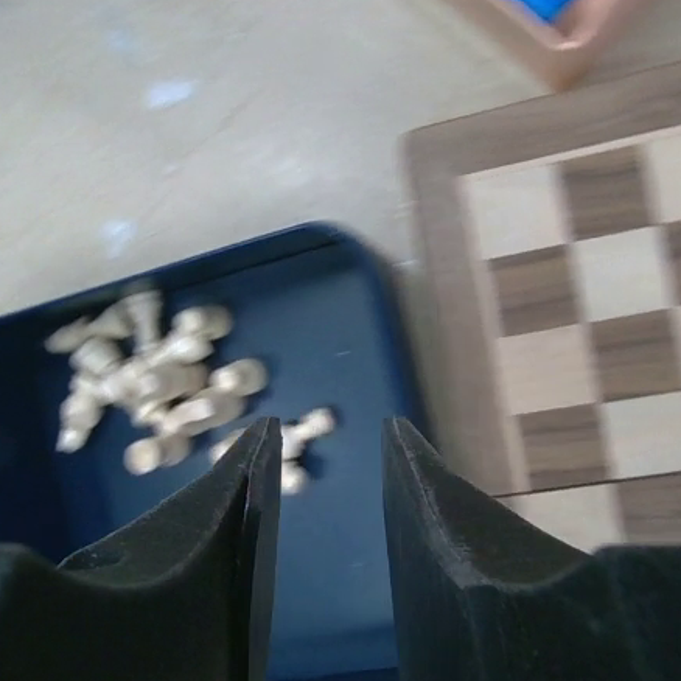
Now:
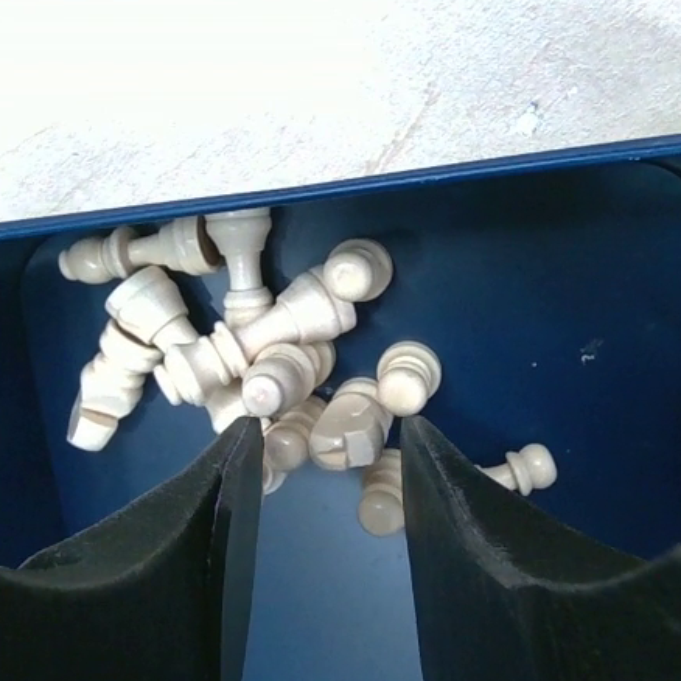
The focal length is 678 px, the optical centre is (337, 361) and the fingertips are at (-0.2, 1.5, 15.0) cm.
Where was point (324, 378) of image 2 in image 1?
[202, 384]
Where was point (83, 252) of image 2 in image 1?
[61, 334]
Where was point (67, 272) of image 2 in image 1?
[51, 347]
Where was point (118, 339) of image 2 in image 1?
[82, 379]
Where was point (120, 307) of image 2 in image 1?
[80, 360]
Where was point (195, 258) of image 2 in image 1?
[120, 327]
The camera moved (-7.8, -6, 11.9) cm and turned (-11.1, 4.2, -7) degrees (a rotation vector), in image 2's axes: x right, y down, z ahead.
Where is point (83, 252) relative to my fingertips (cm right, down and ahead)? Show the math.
Same point in image 1: (61, 334)
Lens distortion: small
Without the rotation = (61, 334) rotated by (11.1, -4.2, 7) degrees = (5, 157)
Disparity in y = 157 - 252 = -95 px
Pixels from centre = 157 - 361 = -204 px
Depth = (focal length * move down - pixels from centre * move ahead) / disparity = (678 * (-6) - (-204) * 11.9) / (-95) = (-4068 - (-2427.6)) / (-95) = -1640.4 / (-95) = 17.3 cm
Right of the camera = (x - centre x) * depth / focal length = (83 - 337) * 17.3 / 678 = -6.5 cm
Down from the camera = (y - centre y) * depth / focal length = (252 - 361) * 17.3 / 678 = -2.8 cm
From the fingertips = (right, down, depth) - fingertips = (-6.5, -2.8, 17.3) - (-0.2, 1.5, 15.0) = (-6.3, -4.3, 2.3) cm
Between the fingers? no
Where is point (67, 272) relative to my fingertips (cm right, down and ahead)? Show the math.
Same point in image 1: (51, 347)
Lens distortion: small
Without the rotation = (51, 347) rotated by (11.1, -4.2, 7) degrees = (-6, 170)
Disparity in y = 170 - 272 = -102 px
Pixels from centre = 170 - 361 = -191 px
Depth = (focal length * move down - pixels from centre * move ahead) / disparity = (678 * (-6) - (-191) * 11.9) / (-102) = (-4068 - (-2272.9)) / (-102) = -1795.1 / (-102) = 17.6 cm
Right of the camera = (x - centre x) * depth / focal length = (67 - 337) * 17.6 / 678 = -7.0 cm
Down from the camera = (y - centre y) * depth / focal length = (272 - 361) * 17.6 / 678 = -2.3 cm
From the fingertips = (right, down, depth) - fingertips = (-7.0, -2.3, 17.6) - (-0.2, 1.5, 15.0) = (-6.8, -3.8, 2.6) cm
Between the fingers? no
